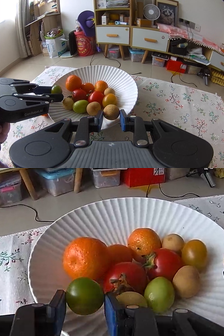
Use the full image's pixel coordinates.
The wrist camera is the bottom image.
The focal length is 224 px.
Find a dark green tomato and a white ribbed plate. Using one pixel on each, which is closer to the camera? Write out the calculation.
Dark green tomato: at (85, 295), depth ≈ 14.0 cm
White ribbed plate: at (190, 220), depth ≈ 23.9 cm
Comparison: 14.0 < 23.9
Answer: dark green tomato
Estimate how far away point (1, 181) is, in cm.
104.0
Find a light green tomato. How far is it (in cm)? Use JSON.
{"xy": [158, 293], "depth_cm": 16.3}
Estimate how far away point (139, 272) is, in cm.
18.2
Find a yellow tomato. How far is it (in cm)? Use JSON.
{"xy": [194, 254], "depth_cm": 18.8}
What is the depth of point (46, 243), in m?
0.224
